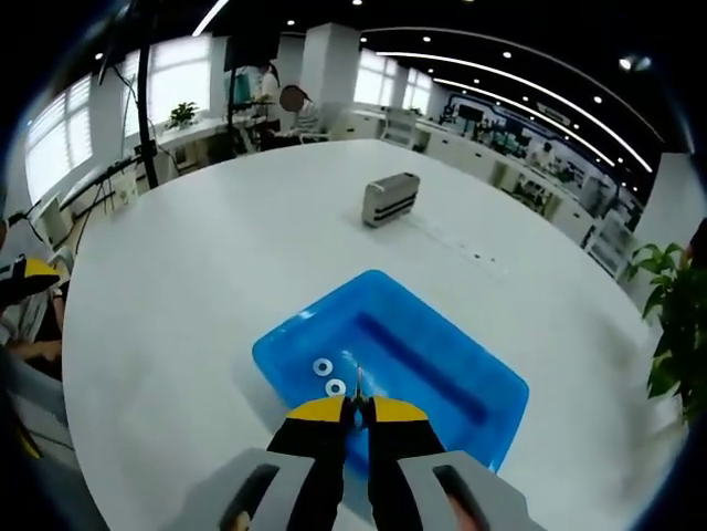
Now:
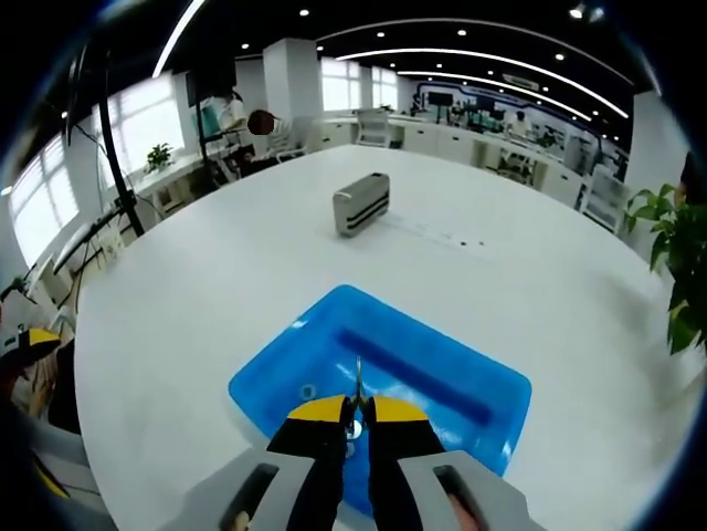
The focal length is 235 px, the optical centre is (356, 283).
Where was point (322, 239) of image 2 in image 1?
[345, 226]
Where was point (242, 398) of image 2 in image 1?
[265, 362]
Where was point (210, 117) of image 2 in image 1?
[243, 85]
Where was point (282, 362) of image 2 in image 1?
[306, 333]
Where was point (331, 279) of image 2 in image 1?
[353, 266]
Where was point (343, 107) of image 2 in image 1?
[372, 102]
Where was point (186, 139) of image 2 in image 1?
[212, 103]
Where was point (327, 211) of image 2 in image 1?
[355, 200]
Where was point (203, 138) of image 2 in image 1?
[232, 104]
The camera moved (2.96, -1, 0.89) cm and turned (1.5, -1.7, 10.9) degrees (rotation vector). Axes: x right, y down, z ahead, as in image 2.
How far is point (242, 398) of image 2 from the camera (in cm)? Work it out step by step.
Same point in image 1: (265, 362)
Lens distortion: too large to triangulate
Estimated depth ≈ 11.8 cm
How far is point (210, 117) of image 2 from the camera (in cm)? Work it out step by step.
Same point in image 1: (243, 85)
Lens distortion: too large to triangulate
Estimated depth ≈ 105.0 cm
